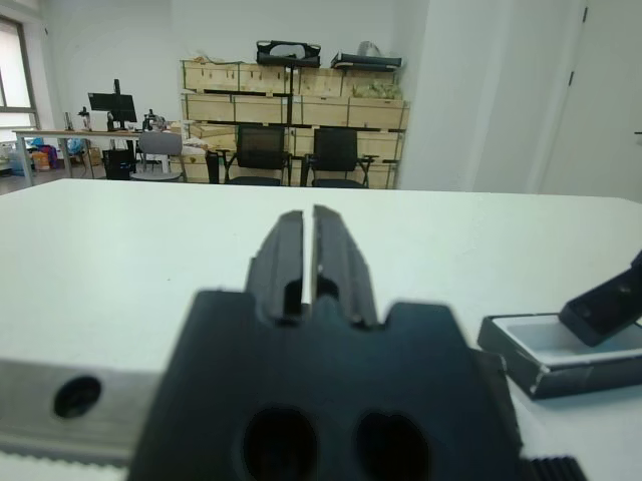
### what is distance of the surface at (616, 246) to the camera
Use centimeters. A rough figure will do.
About 41 cm from the camera.

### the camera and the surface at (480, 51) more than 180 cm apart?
yes

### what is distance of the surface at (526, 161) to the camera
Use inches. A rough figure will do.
100 in or so.

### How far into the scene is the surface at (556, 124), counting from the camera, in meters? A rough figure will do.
I'd say 2.44 m.

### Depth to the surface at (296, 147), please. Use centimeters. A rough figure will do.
I'd say 298 cm.

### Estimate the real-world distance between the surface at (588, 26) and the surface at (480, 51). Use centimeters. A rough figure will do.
It comes to 76 cm.

